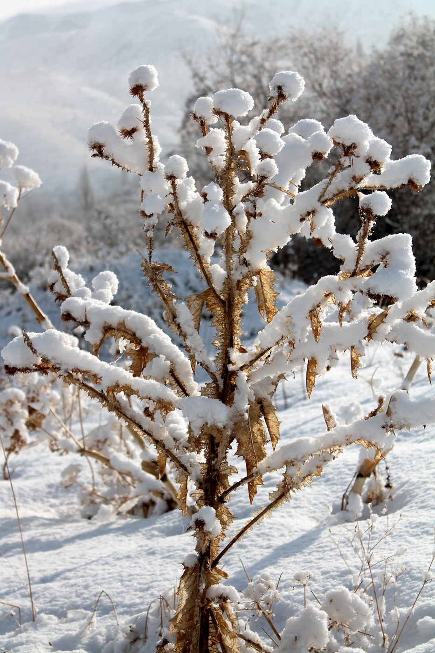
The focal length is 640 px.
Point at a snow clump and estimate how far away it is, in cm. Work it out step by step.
Location: (347, 609)
Opposite edges: (325, 593), (370, 625)
Apparent size = sqrt((370 - 325)^2 + (625 - 593)^2) = 55 px
Actual size ≈ 6.7 cm
Distance from the camera = focal length * actual size / apparent size = 640 * 6.7 / 55 = 78.0 cm
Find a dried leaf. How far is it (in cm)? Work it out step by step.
Location: (252, 444)
Opposite edges: (252, 403), (252, 501)
Apparent size = 501 - 403 = 98 px
Actual size ≈ 11.2 cm
Distance from the camera = focal length * actual size / apparent size = 640 * 11.2 / 98 = 73.1 cm
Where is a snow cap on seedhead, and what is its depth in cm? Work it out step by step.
Location: (233, 102)
Opposite edges: (211, 99), (253, 104)
Apparent size = sqrt((253 - 211)^2 + (104 - 99)^2) = 42 px
Actual size ≈ 4.4 cm
Distance from the camera = focal length * actual size / apparent size = 640 * 4.4 / 42 = 67.0 cm
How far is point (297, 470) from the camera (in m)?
0.73
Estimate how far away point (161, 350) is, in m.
0.74
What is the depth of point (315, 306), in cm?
69.5
